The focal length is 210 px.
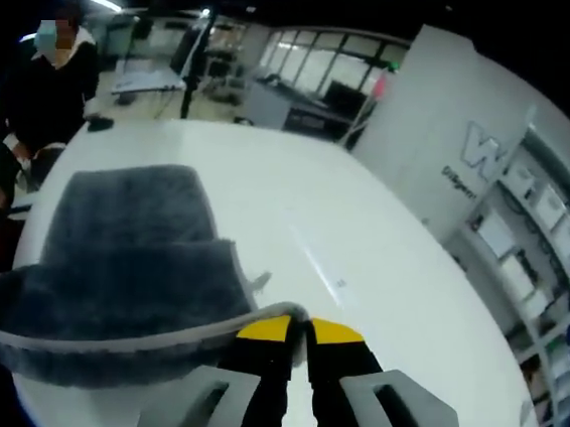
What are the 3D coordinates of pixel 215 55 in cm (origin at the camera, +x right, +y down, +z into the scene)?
(-155.0, -341.0, 349.8)

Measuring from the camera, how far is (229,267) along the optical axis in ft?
0.97

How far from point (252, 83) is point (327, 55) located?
2.38 m

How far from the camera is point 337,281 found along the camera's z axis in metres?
0.36

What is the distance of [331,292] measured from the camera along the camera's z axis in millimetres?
341

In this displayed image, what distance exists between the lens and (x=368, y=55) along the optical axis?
9.539ft

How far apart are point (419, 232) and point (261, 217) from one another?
603 millimetres

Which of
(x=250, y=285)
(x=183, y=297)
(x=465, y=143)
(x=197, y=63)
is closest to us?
(x=183, y=297)

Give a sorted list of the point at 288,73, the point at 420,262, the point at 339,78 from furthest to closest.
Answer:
the point at 288,73
the point at 339,78
the point at 420,262

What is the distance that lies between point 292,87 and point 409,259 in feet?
9.99

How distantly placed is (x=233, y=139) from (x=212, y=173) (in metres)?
0.24

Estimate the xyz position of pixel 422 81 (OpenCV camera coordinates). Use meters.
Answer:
(1.649, -1.655, 1.833)

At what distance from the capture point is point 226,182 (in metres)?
0.47

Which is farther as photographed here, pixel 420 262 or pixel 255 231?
pixel 420 262

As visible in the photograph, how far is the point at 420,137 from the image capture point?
2.01m

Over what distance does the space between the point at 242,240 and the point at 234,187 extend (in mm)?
155

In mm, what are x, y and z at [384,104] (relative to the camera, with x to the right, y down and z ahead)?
(1284, -1459, 2329)

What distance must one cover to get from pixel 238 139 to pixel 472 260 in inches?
92.97

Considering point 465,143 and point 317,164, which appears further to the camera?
point 465,143

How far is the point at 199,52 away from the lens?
639 mm

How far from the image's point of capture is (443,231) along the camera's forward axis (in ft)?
6.30

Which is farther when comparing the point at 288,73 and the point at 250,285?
the point at 288,73

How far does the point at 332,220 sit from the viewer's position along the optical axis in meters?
0.51
